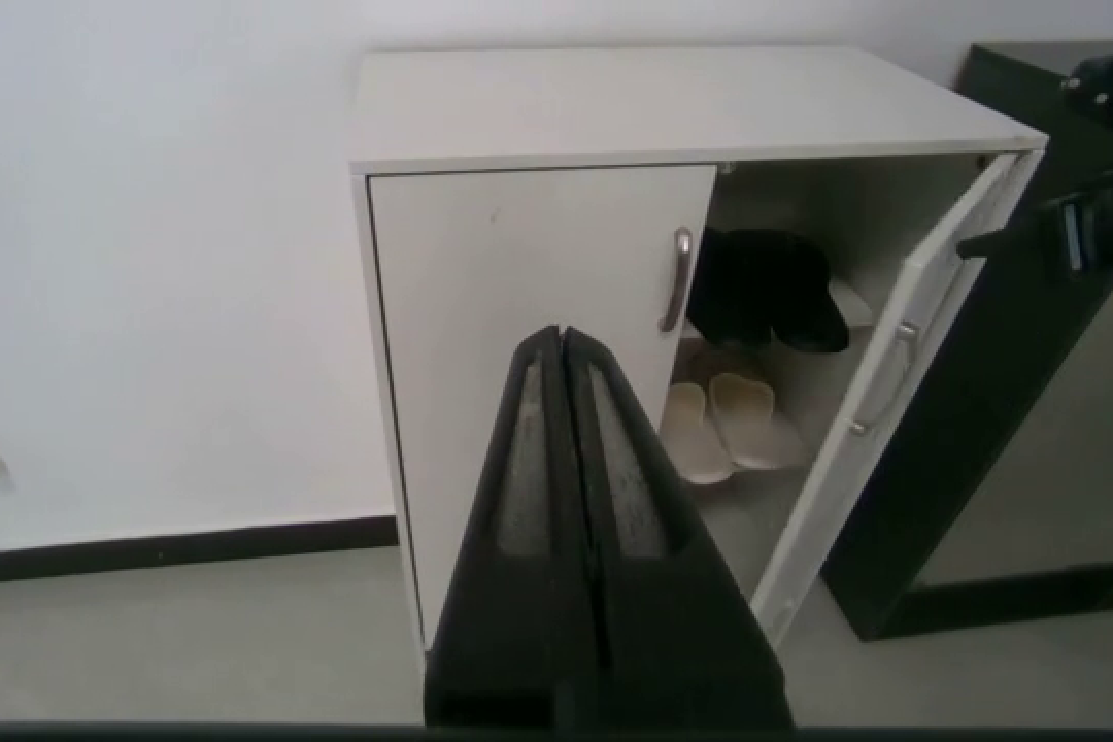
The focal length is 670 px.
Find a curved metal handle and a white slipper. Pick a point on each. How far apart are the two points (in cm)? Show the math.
Curved metal handle: pixel (681, 235), depth ~ 55.7 cm
White slipper: pixel (759, 435), depth ~ 86.1 cm
Gap in the image plane ~ 26.3 cm
Depth gap = 86.1 - 55.7 = 30.4 cm
Total distance = sqrt(gap in the image plane**2 + depth gap**2) = sqrt(26.3**2 + 30.4**2) = 40.2 cm
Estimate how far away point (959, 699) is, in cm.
111.2
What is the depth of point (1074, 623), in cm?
121.8
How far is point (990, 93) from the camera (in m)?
0.76
